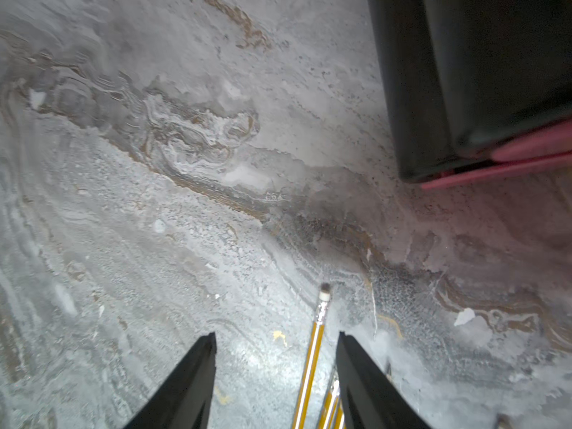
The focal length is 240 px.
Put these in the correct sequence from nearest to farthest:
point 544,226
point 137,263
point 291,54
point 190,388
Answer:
1. point 190,388
2. point 544,226
3. point 291,54
4. point 137,263

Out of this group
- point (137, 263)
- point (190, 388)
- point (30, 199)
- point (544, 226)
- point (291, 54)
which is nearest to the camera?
point (190, 388)

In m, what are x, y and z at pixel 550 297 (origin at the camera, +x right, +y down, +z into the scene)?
(0.148, 0.043, 0.139)

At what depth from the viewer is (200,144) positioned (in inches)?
7.31

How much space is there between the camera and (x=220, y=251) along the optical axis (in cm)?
18.0

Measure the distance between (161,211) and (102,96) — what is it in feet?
0.38

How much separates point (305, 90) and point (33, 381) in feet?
1.10

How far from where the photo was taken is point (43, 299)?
0.21 meters

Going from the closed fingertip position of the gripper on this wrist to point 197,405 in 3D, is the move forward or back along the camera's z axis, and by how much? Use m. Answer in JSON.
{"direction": "back", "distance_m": 0.034}

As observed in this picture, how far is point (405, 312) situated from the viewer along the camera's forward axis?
153 mm

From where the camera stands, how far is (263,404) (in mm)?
170

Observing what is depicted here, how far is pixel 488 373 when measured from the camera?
14.4 cm

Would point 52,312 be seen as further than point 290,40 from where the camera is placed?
Yes

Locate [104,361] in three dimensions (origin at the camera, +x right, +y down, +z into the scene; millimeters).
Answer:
(-153, 116, 198)

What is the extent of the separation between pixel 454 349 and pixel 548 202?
0.10m

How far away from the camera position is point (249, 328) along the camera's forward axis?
17.4cm

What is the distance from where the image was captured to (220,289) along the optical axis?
17.9 centimetres

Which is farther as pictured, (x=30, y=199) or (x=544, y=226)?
(x=30, y=199)

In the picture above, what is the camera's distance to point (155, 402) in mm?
58

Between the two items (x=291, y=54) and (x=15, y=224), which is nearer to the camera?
(x=291, y=54)

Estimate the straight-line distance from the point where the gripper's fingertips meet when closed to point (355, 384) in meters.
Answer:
0.03

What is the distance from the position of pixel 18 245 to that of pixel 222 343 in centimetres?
22.4

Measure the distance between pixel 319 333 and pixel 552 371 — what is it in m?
0.13

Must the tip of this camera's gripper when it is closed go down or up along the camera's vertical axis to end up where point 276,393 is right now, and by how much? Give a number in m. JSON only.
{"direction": "down", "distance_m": 0.067}

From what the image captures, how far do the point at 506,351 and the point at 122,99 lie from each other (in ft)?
1.05

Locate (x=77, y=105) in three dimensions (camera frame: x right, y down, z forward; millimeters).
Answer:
(-191, -94, 212)

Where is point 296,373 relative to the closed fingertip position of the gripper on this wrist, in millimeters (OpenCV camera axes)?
(9, 52, 70)
